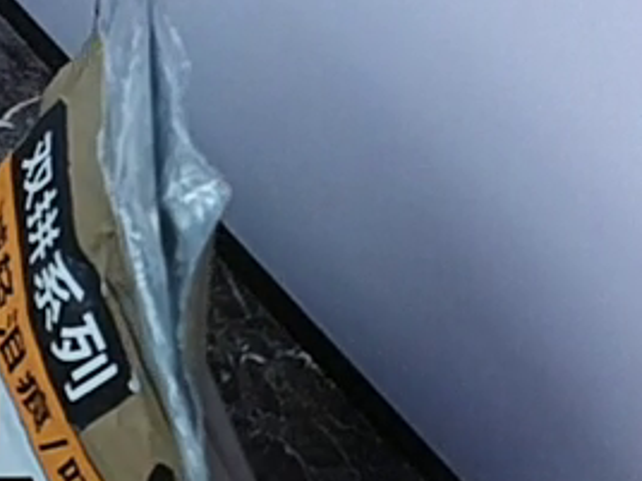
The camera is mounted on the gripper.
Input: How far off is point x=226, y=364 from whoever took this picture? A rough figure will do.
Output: 48 centimeters
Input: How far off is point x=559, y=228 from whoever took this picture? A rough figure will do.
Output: 41 centimeters
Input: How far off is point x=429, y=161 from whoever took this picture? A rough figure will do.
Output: 45 centimeters
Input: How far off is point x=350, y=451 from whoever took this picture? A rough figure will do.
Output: 48 centimeters
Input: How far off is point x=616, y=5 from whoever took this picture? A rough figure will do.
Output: 35 centimeters
